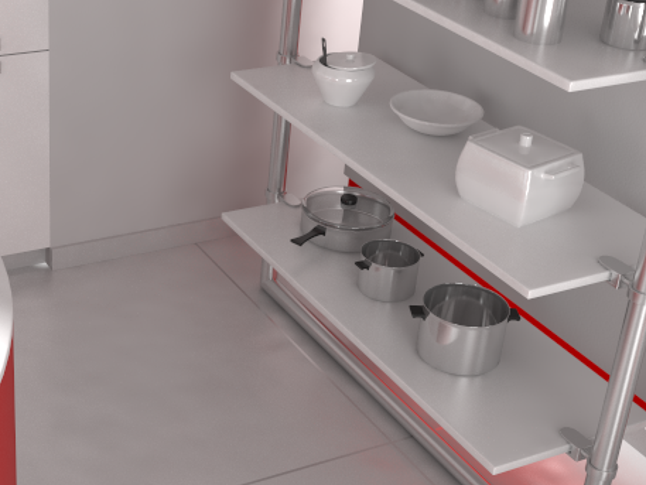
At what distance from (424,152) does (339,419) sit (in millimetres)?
934

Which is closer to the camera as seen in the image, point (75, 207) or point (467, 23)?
point (467, 23)

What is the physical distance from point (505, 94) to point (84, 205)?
1649mm

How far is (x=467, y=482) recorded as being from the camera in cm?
371

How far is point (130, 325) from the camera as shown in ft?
14.2

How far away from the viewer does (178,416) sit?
390 cm

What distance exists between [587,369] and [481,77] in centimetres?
93

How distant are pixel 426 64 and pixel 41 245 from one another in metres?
1.55

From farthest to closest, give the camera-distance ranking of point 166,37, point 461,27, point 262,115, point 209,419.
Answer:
point 262,115 > point 166,37 > point 209,419 > point 461,27

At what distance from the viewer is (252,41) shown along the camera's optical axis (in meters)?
4.64

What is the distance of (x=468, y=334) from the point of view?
11.3 ft

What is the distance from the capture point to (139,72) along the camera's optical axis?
444 cm

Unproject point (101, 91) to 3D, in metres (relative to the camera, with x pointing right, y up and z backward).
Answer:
(-0.79, 0.54, -4.39)

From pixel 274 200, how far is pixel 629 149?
142cm

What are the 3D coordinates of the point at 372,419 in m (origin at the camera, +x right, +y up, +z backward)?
(0.15, -0.56, -4.00)

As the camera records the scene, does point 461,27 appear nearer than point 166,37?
Yes

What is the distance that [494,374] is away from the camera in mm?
3543

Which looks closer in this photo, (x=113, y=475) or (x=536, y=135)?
(x=536, y=135)

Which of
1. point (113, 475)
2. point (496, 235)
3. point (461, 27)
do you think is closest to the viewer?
point (461, 27)

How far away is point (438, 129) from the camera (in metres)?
3.61

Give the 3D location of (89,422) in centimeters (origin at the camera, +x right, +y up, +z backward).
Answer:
(-72, -55, -382)

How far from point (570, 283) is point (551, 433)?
0.52 metres

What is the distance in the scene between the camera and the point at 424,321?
3525 mm
